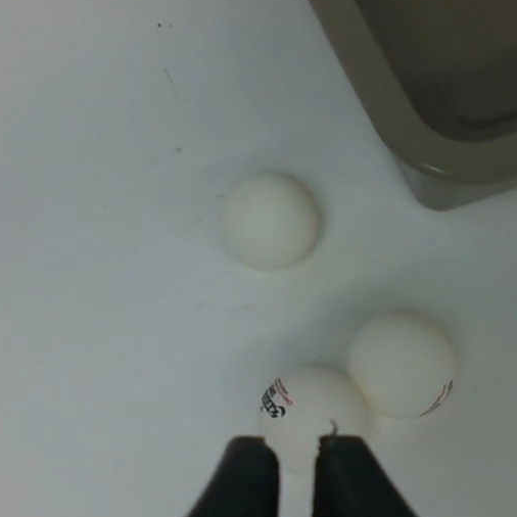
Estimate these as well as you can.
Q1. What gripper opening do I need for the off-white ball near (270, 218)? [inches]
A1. 1.6in

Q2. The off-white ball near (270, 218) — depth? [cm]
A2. 36.0cm

